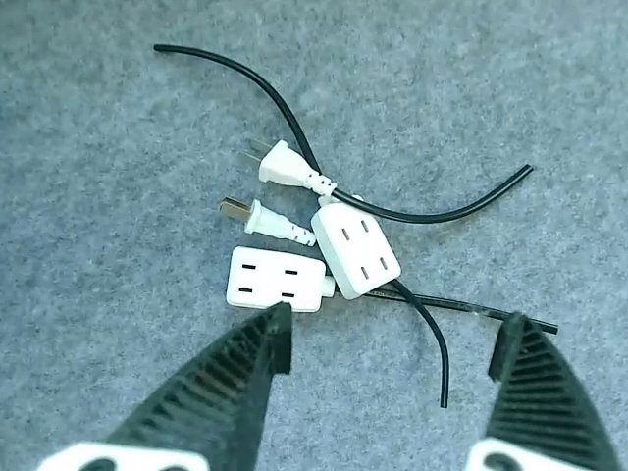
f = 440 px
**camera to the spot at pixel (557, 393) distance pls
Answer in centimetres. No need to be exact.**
9 centimetres.

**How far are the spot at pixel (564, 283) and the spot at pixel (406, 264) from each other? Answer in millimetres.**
94 millimetres.

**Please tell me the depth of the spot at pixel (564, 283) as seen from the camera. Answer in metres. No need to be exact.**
0.26 metres.

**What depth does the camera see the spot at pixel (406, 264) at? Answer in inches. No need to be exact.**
10 inches.

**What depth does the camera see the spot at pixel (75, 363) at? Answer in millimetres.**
235 millimetres.

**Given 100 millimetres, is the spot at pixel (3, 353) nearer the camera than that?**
No.

